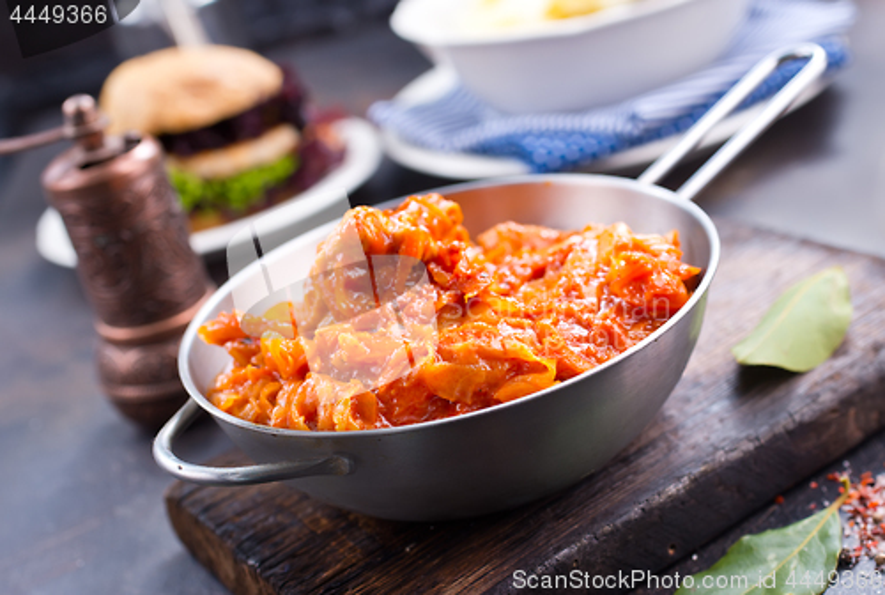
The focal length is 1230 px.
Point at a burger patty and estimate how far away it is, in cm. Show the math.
Position in the image: (243, 123)
Opposite edges: (169, 153), (303, 98)
Size in the image = sqrt((303 - 169)**2 + (153 - 98)**2) = 145 px
True size ~ 8.4 cm
Depth = focal length * true size / size in the image = 1230 * 8.4 / 145 = 71.3 cm
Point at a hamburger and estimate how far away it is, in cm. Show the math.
Position in the image: (222, 128)
Opposite edges: (112, 73), (321, 176)
Size in the image = sqrt((321 - 112)**2 + (176 - 73)**2) = 233 px
True size ~ 13.4 cm
Depth = focal length * true size / size in the image = 1230 * 13.4 / 233 = 70.7 cm
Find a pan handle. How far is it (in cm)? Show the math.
Position in the image: (236, 471)
Opposite edges: (154, 447), (351, 471)
Size in the image = sqrt((351 - 154)**2 + (471 - 447)**2) = 198 px
True size ~ 6.0 cm
Depth = focal length * true size / size in the image = 1230 * 6.0 / 198 = 37.3 cm
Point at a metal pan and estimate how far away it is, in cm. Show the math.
Position in the image: (526, 422)
Opposite edges: (186, 480), (823, 66)
Size in the image = sqrt((823 - 186)**2 + (480 - 66)**2) = 760 px
True size ~ 23.4 cm
Depth = focal length * true size / size in the image = 1230 * 23.4 / 760 = 37.9 cm
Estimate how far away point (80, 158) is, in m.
0.494
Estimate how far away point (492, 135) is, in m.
0.635
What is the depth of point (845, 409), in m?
0.425
